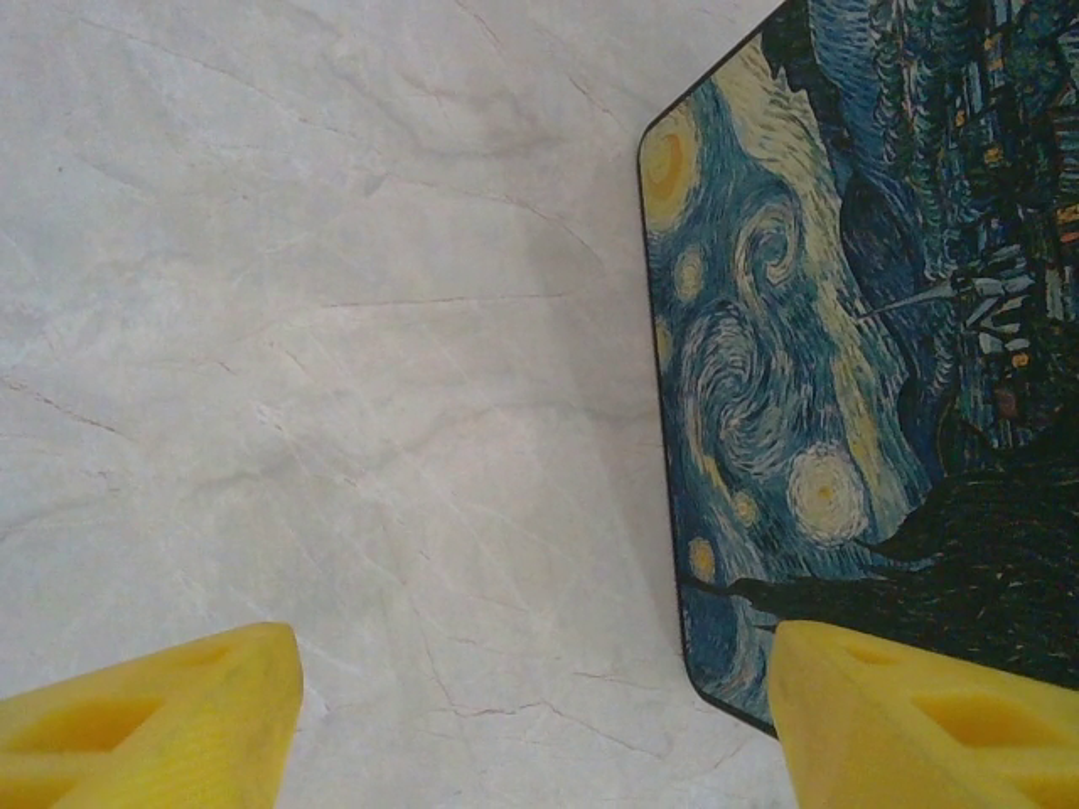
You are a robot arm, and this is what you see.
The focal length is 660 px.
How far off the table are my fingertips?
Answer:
16.2 cm
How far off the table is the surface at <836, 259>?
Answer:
10.4 cm
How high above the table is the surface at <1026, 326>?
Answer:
15.4 cm
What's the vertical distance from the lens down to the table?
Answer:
25.2 cm
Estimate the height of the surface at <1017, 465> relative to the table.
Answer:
14.8 cm
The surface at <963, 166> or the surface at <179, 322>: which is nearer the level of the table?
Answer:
the surface at <179, 322>
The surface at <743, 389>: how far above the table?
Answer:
5.8 cm
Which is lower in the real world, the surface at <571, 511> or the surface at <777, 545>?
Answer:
the surface at <571, 511>
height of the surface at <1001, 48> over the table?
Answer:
15.5 cm
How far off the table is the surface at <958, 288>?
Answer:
14.0 cm
